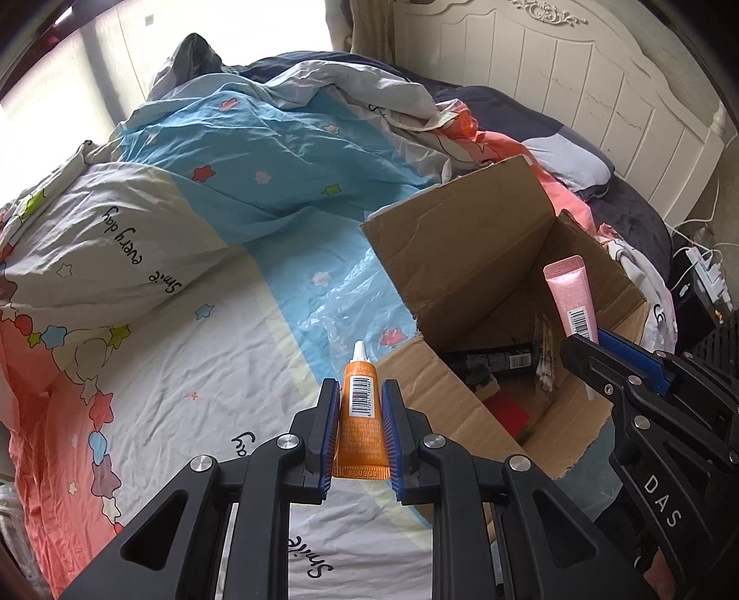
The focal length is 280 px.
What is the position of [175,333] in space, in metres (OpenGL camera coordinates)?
(-0.300, -0.030, -0.397)

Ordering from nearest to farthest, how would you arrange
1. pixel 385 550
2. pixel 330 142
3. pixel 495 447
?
pixel 495 447 → pixel 385 550 → pixel 330 142

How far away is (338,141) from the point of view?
41.6 centimetres

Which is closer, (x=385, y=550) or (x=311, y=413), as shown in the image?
(x=311, y=413)

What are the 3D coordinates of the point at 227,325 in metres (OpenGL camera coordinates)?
(-0.199, -0.016, -0.399)

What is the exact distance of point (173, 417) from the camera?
32.7 centimetres

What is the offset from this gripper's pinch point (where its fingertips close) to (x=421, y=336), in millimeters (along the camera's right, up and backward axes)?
(46, 19, -72)

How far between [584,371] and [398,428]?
0.310ft

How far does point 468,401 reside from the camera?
6.75 inches

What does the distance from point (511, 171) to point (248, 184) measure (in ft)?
1.205

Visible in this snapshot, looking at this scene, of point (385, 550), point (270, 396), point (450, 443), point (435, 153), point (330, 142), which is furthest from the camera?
point (435, 153)

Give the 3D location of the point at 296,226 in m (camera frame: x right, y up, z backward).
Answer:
(-0.110, 0.156, -0.478)

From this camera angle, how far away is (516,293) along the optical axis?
38.1 cm

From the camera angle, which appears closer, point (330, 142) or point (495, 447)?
point (495, 447)

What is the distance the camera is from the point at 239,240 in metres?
0.430

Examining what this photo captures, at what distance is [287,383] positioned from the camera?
35.1cm

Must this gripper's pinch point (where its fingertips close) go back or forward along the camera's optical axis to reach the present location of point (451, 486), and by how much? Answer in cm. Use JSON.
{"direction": "back", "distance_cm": 7.0}

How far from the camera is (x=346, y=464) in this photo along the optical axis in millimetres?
92

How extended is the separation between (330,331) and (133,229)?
34.9 cm

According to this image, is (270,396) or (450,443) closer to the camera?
(450,443)

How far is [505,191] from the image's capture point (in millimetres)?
238

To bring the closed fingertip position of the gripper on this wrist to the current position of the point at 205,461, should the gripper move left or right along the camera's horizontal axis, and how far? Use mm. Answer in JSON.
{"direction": "left", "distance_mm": 43}

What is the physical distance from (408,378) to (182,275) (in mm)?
414

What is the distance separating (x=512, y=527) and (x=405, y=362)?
145mm

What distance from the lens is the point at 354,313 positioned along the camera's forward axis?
366mm

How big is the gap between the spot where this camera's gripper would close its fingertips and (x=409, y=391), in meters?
0.059

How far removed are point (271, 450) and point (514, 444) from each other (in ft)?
0.517
